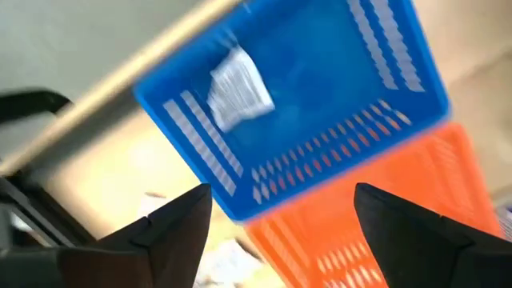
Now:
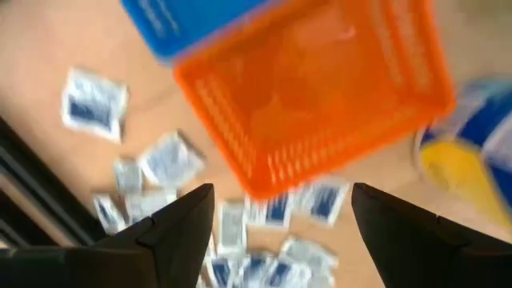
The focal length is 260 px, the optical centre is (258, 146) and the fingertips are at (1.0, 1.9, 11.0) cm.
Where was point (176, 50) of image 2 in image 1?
[247, 216]
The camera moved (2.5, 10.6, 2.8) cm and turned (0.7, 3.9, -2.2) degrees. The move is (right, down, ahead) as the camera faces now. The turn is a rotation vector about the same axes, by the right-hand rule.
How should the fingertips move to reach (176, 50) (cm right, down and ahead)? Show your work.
In image 1: (247, 216)
Lens distortion: small
With the camera's turn undone = (247, 216) rotated by (-0.7, -3.9, 2.2) degrees = (226, 219)
Parallax in y = 219 - 50 = 169 px
Pixels from centre = 219 - 146 = 73 px
Depth = (focal length * move down - pixels from centre * move ahead) / parallax = (260 * 10.6 - 73 * 2.8) / 169 = (2756 - 204.4) / 169 = 2551.6 / 169 = 15.1 cm
Right of the camera = (x - centre x) * depth / focal length = (176 - 258) * 15.1 / 260 = -4.8 cm
Down from the camera = (y - centre y) * depth / focal length = (50 - 146) * 15.1 / 260 = -5.6 cm
From the fingertips = (right, down, depth) - fingertips = (-4.8, -5.6, 15.1) - (1.0, 1.9, 11.0) = (-5.8, -7.5, 4.1) cm
Between the fingers? no
